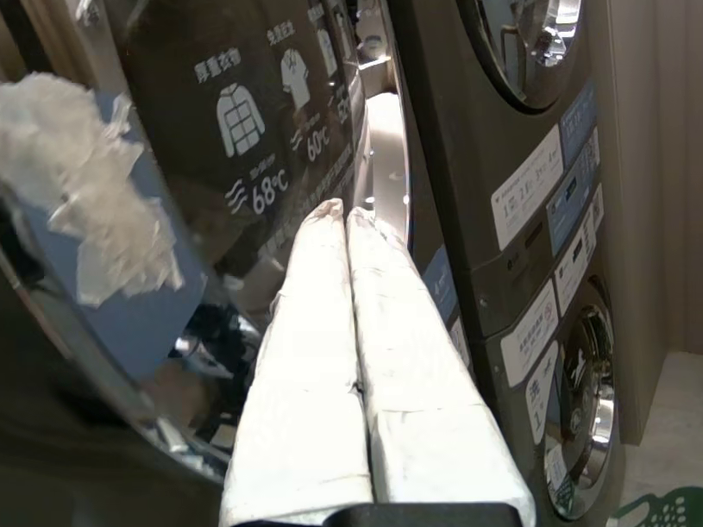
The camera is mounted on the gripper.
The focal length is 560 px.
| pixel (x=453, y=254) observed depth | 34 in |
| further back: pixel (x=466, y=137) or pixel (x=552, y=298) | Pixel (x=552, y=298) |
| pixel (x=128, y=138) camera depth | 7 in |
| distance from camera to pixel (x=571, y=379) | 51 in |
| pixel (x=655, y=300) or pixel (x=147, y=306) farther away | Pixel (x=655, y=300) |
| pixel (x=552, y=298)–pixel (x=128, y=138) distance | 41 in |
